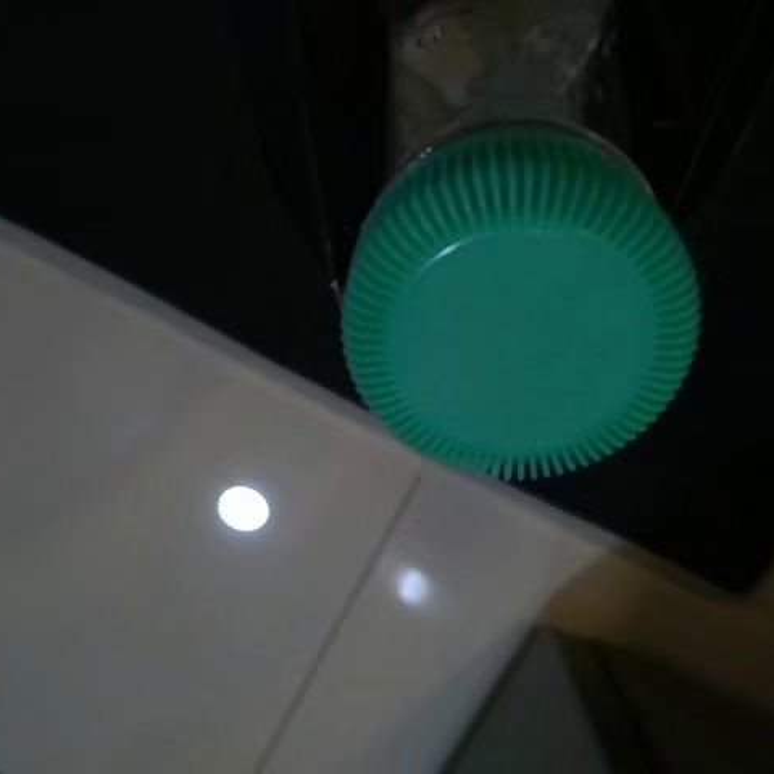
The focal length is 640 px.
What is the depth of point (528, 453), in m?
0.073
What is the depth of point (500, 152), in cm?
6.2
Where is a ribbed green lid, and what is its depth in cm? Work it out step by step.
Position in the image: (523, 313)
Edge pixels: (361, 393), (666, 219)
Span in pixels = √((666 - 361)² + (393 - 219)²) = 351 px
Actual span ≈ 3.7 cm
Depth = focal length × actual span / span in pixels = 640 × 3.7 / 351 = 6.7 cm
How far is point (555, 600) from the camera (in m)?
0.679
